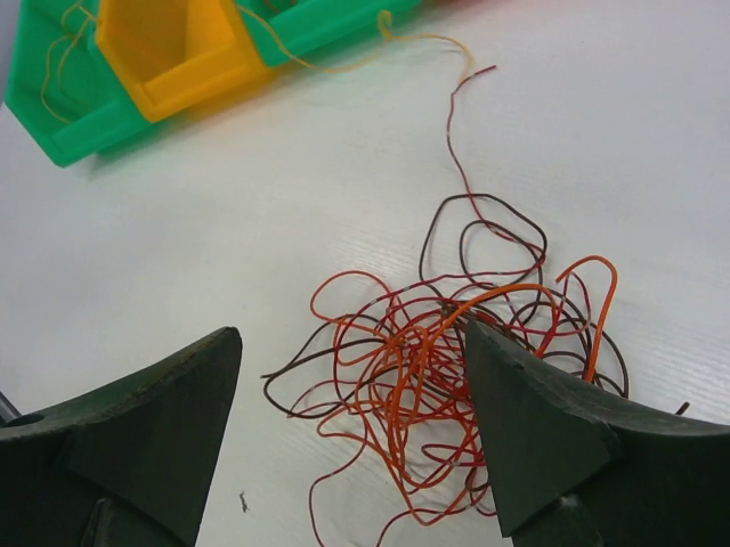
Prompt: How far past the fingertips, in the pointing direction, is the yellow bin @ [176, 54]?
(a) 9.3in (b) 13.3in
Response: (b)

Prompt: how far left-right is the yellow bin relative to the hand
(a) 6.6in to the right (b) 6.6in to the left
Response: (b)

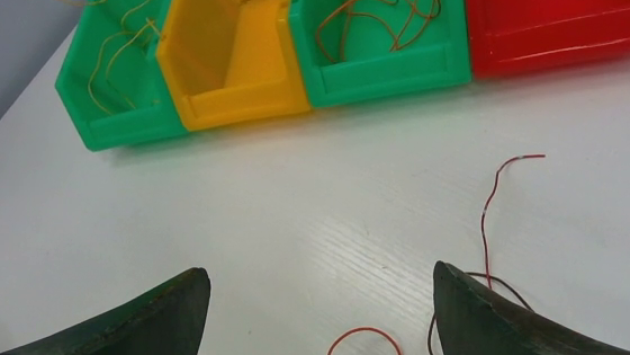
Prompt: How far past the fingertips, in the pointing direction, is the red plastic bin @ [549, 6]?
(a) 50.0in (b) 16.9in (c) 9.8in (d) 29.0in
Response: (c)

Prompt: how far left-right is the yellow bin @ [226, 51] relative to the hand
(a) 4.0in to the left (b) 4.0in to the right
Response: (a)

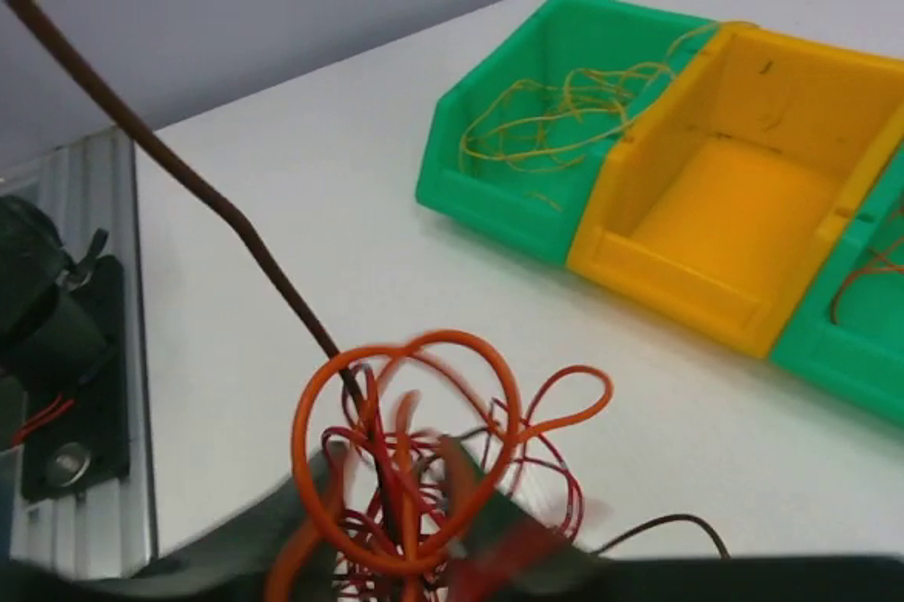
Prompt: How far past the fingertips, in the pointing direction, is the yellow bin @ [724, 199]?
(a) 14.6in (b) 10.2in
Response: (b)

Prompt: how far left-right is the yellow bin relative to the hand
(a) 8.3in to the left (b) 8.3in to the right
Response: (b)

